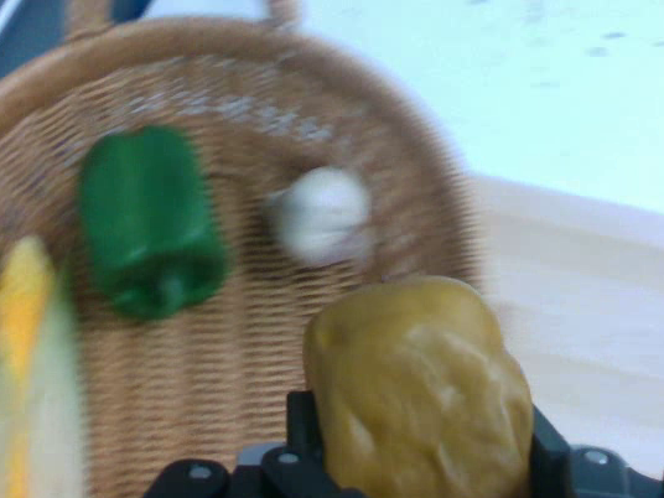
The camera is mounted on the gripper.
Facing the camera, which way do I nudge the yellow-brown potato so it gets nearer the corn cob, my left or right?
right
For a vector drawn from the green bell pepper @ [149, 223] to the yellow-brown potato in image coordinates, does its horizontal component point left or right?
right
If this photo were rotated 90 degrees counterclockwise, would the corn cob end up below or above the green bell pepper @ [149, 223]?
below
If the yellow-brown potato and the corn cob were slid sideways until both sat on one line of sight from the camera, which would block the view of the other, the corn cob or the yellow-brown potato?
the yellow-brown potato
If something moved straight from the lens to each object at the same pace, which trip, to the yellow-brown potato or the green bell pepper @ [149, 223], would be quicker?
the yellow-brown potato
